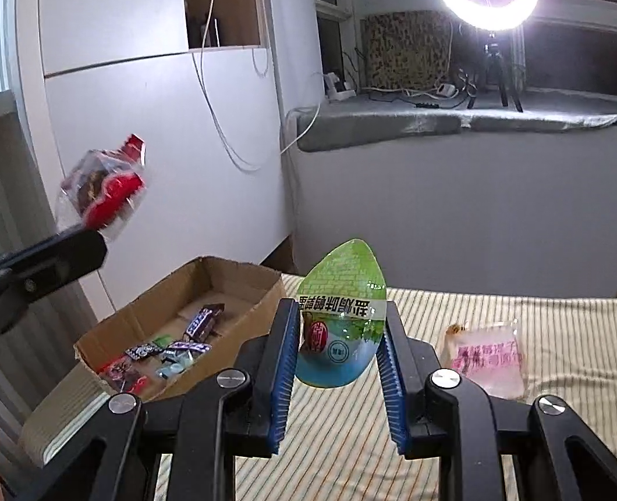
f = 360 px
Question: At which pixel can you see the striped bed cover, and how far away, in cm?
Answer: (592, 375), 28.0 cm

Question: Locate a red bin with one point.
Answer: I can't find the red bin in this picture.

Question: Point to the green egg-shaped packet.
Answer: (340, 317)

